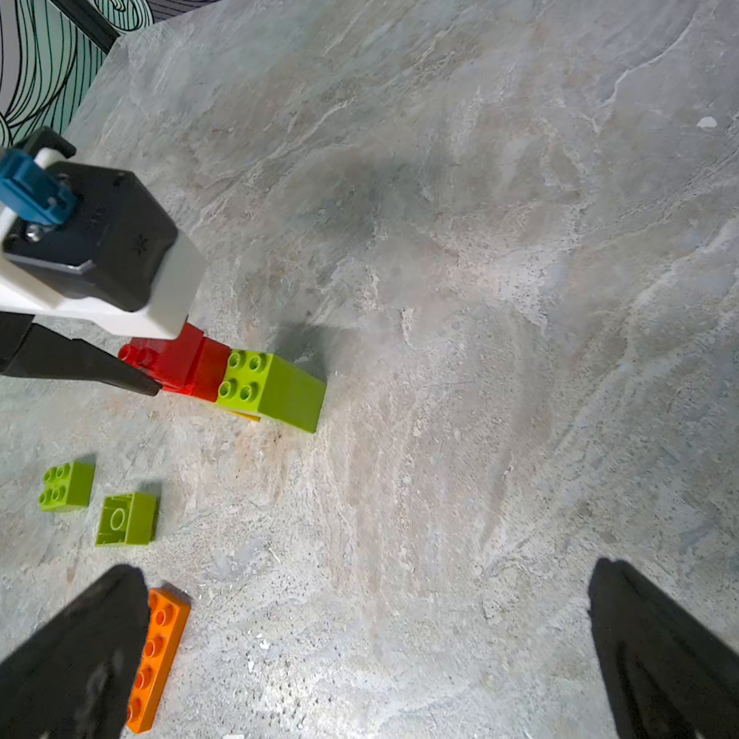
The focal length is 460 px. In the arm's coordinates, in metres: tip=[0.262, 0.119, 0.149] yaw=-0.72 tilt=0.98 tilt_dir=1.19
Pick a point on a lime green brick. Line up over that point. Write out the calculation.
Lime green brick: pixel (129, 510)
Spot straight below the gripper: (503, 570)
Gap right in the picture ≈ -0.240 m
Gap up in the picture ≈ 0.030 m
Picture right, in the arm's axes = (cos(yaw), sin(yaw)) = (cos(-0.72), sin(-0.72)) = (0.752, -0.659)
Picture up, in the arm's axes = (-sin(yaw), cos(yaw)) = (0.659, 0.752)
Move = gap right * picture right + gap up * picture up = -0.240 * (0.752, -0.659) + 0.030 * (0.659, 0.752) = (-0.161, 0.181) m
Goal = tip + move = (0.262, 0.119) + (-0.161, 0.181) = (0.101, 0.300) m
Distance to move = sqrt((-0.161)^2 + 0.181^2) = 0.242 m
Lined up before the move (within 0.02 m)? 0.242 >= 0.02, so no
